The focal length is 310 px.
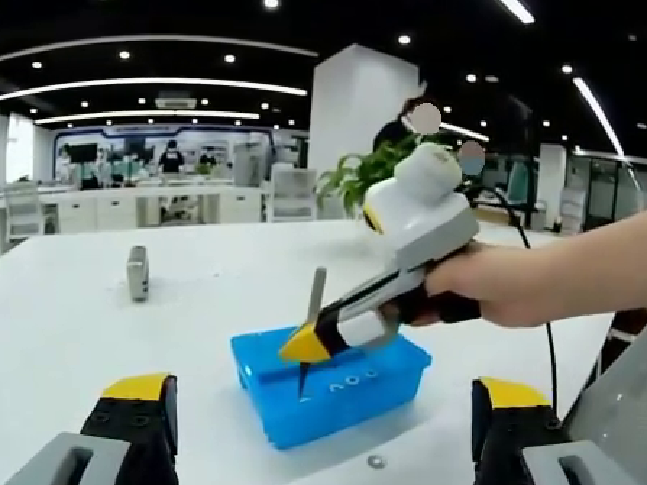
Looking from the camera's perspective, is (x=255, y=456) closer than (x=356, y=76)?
Yes

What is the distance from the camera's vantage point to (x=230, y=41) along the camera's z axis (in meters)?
3.055

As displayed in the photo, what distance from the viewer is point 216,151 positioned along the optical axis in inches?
190.99

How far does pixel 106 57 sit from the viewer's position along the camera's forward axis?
285.4 cm

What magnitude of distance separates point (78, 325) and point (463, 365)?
0.535 metres

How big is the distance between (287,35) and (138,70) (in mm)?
2527

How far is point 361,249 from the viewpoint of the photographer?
875 millimetres

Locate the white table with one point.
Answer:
(67, 335)

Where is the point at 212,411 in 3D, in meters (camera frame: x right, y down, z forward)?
(-0.105, 0.160, 0.243)

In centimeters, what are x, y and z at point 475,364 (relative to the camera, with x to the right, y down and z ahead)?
(19.2, 15.6, 33.2)

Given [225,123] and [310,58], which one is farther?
[225,123]

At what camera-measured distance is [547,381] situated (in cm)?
27.3

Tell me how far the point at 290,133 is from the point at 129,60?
3.034 meters

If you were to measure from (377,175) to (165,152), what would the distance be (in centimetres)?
489.7

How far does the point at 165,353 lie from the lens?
0.320 m

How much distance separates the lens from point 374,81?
10.309ft

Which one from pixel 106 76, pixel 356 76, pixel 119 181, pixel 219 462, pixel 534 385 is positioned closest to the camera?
pixel 219 462

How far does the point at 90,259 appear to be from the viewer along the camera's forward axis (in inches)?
23.77
